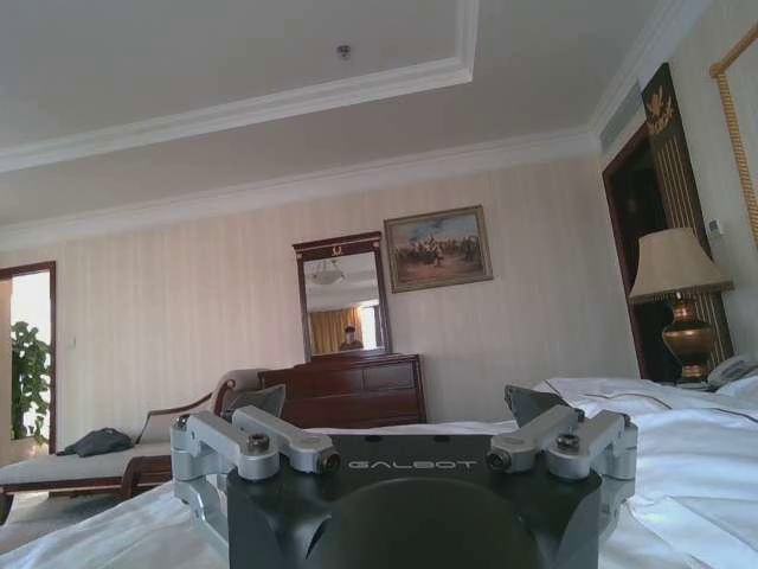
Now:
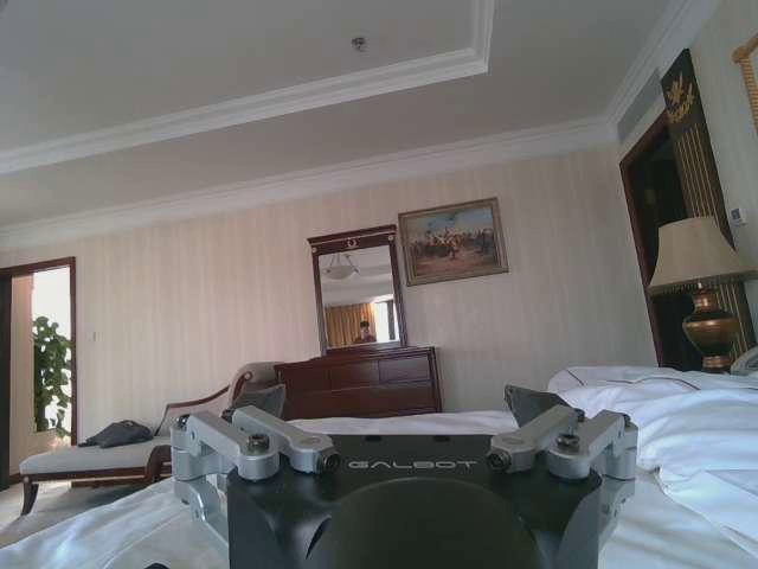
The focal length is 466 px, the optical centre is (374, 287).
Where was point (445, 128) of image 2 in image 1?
[431, 136]
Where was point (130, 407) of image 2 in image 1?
[111, 414]
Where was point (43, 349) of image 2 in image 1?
[22, 354]
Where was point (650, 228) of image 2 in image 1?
[631, 238]
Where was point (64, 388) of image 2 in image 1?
[43, 394]
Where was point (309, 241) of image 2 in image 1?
[294, 247]
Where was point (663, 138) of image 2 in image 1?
[644, 148]
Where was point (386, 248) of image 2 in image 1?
[371, 255]
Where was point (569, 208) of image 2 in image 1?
[552, 216]
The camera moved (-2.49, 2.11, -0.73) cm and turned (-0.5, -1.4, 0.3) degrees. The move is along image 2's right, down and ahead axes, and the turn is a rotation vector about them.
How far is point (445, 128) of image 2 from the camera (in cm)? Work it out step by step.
Same point in image 1: (431, 136)
Lens distortion: small
With the camera's turn undone = (431, 136) rotated by (0.5, 1.4, -0.3) degrees = (442, 131)
Parallax in x = 442 - 445 = -3 px, too small to triangulate
Depth ≈ 344.7 cm
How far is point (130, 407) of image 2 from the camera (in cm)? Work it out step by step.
Same point in image 1: (111, 414)
Lens distortion: small
With the camera's turn undone = (111, 414) rotated by (0.5, 1.4, -0.3) degrees = (127, 409)
Parallax in x = 127 - 130 = -3 px, too small to triangulate
Depth ≈ 396.7 cm
